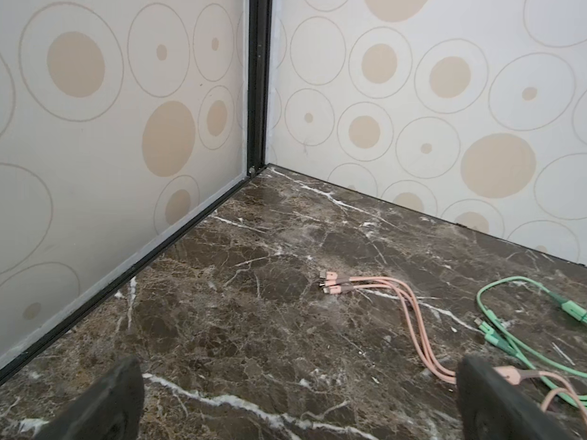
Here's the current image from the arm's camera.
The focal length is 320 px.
Give the depth of the spot at pixel (545, 72) relative to the camera.
Depth: 43 centimeters.
How do the spot at pixel (168, 57) and the spot at pixel (345, 62) compare, which is closer to the camera?
The spot at pixel (168, 57), I think.
If I drew a straight line from the spot at pixel (97, 307) to the spot at pixel (537, 401), how long would it be?
roughly 45 centimeters
